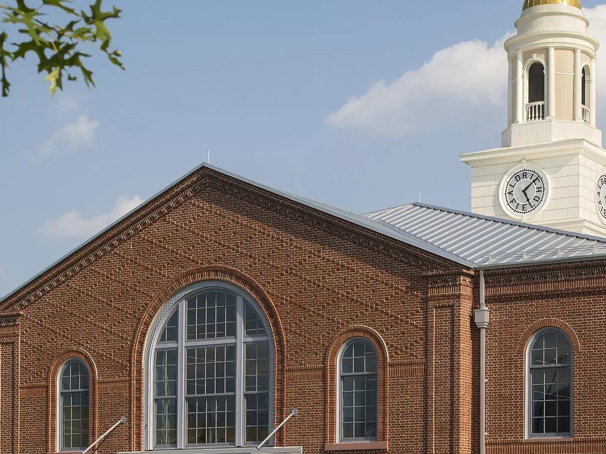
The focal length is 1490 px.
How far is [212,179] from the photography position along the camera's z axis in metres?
35.4

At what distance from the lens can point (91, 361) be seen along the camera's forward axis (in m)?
36.5

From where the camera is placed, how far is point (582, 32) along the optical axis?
48.0 metres

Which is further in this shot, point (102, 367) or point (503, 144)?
point (503, 144)

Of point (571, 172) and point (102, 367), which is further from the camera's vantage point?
point (571, 172)

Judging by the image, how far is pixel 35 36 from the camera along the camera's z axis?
1247 cm

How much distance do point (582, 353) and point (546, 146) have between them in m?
18.8

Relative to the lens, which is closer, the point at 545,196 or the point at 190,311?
the point at 190,311

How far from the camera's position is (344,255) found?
32.7 meters

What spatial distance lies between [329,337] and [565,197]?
1822cm

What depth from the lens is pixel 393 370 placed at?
3164 cm

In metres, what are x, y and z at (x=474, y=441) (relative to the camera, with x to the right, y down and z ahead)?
(3.56, 4.46, 30.79)

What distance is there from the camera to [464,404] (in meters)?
30.7

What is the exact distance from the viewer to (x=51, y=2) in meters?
12.9

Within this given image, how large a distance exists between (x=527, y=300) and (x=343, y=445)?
5177 millimetres

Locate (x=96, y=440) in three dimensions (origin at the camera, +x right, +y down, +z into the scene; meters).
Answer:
(-4.83, 5.02, 35.63)

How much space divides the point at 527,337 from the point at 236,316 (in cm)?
733

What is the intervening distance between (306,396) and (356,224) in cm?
396

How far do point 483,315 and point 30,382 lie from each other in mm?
12678

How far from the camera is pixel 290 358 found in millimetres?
33258

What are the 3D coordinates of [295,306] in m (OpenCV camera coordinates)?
(-0.16, 1.78, 33.39)
